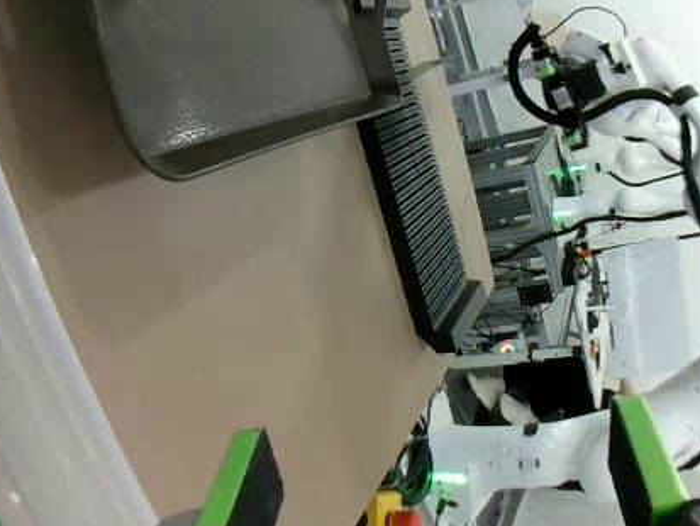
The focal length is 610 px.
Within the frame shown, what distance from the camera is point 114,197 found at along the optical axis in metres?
0.400

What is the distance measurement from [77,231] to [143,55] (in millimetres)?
121

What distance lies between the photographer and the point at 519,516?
338.4 cm

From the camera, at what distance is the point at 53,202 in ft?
1.160

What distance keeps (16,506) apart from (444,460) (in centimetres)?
84.8

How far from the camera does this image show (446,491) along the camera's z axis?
1.030 m

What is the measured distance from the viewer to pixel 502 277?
9.201 feet

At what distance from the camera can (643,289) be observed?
101.11 inches

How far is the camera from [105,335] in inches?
14.93

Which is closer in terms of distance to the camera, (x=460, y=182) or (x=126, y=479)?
(x=126, y=479)

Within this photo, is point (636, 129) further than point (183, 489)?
Yes

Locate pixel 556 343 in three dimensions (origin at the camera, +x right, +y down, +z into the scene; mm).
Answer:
(1042, 411, 2969)

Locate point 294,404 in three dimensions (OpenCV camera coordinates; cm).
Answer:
(-5.2, 12.9, 55.0)

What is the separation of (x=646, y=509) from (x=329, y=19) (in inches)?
22.61

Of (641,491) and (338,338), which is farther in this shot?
(338,338)

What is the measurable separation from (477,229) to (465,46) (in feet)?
10.638

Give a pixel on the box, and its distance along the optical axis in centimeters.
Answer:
(0, 228), 22.0 centimeters

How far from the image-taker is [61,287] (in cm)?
35.3
